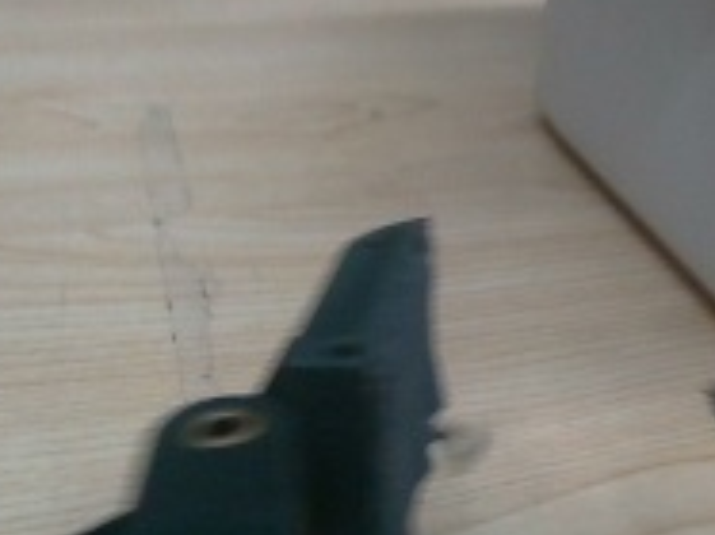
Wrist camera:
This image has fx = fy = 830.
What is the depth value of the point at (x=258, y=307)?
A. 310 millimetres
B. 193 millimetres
B
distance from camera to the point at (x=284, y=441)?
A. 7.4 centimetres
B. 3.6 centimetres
A
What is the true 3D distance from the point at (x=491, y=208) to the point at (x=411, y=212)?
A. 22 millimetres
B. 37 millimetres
A
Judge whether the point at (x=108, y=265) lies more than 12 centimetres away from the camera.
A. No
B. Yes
B
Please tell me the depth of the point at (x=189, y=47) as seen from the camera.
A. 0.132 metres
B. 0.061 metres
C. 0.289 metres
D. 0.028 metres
C
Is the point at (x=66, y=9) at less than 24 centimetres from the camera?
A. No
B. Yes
A
